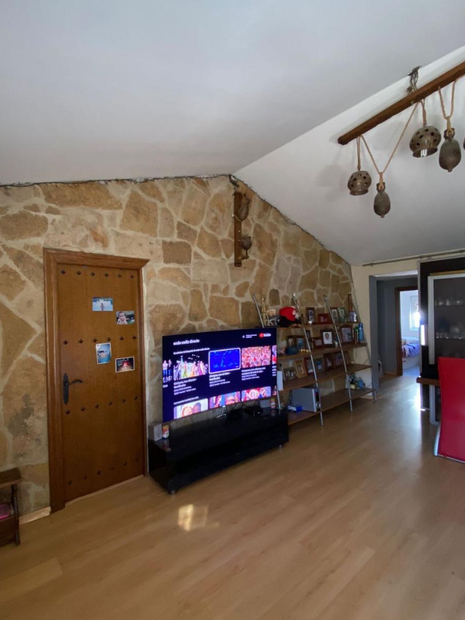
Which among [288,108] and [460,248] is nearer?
[288,108]

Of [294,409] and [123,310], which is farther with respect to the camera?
[294,409]

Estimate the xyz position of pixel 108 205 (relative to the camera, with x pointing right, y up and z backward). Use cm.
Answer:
(-103, 86, -258)

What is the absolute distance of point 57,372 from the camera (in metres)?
2.29

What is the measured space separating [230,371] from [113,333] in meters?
1.16

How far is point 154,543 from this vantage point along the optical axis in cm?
196

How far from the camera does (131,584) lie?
1.66m

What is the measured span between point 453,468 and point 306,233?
10.3ft

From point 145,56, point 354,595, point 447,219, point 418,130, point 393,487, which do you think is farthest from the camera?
point 447,219

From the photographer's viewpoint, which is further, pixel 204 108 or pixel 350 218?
pixel 350 218

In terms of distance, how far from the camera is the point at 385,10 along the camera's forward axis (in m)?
1.40

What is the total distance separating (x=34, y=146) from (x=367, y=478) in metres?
3.35

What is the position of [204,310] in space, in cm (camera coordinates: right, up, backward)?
(-29, 0, -322)

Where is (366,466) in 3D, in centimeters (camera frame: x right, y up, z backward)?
(121, -143, -288)

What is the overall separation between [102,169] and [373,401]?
186 inches

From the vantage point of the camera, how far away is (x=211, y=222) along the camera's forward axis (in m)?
3.34

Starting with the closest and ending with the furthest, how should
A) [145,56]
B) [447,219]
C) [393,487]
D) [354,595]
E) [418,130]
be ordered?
[145,56], [354,595], [418,130], [393,487], [447,219]

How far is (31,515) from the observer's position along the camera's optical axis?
217cm

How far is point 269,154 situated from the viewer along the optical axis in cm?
308

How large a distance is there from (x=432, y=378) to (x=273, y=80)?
151 inches

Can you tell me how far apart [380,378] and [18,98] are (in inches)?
257

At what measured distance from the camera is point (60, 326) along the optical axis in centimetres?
235

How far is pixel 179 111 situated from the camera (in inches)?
69.0
